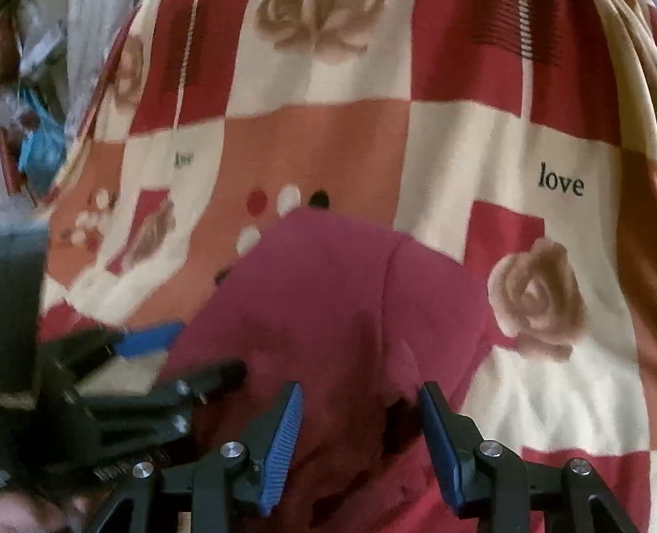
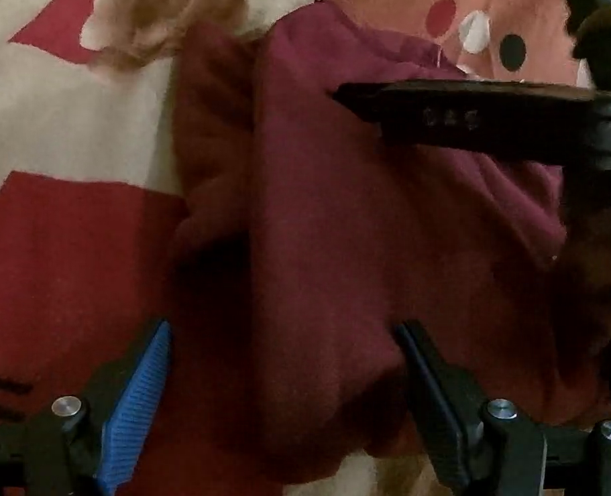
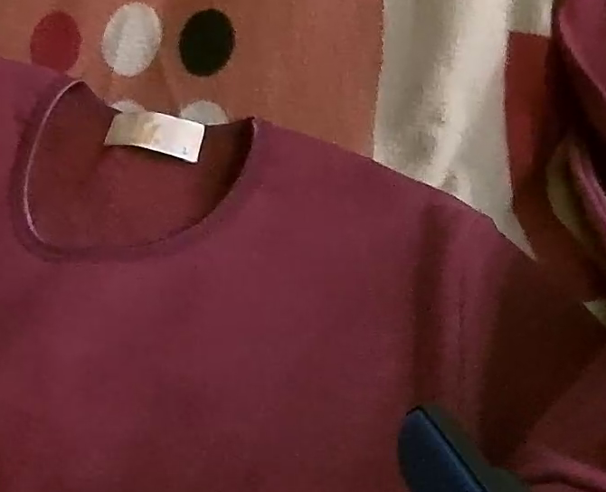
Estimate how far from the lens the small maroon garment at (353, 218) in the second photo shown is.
12.9 centimetres
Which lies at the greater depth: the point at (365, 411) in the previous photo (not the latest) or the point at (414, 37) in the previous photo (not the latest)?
the point at (414, 37) in the previous photo (not the latest)
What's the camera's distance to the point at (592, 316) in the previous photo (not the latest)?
12.0 centimetres
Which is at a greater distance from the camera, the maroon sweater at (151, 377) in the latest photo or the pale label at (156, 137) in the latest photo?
the pale label
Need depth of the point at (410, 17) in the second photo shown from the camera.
25.9 centimetres
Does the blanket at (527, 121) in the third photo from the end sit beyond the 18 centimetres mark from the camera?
yep
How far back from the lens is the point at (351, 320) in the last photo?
20.1 centimetres
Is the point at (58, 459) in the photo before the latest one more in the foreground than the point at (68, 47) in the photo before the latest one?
yep
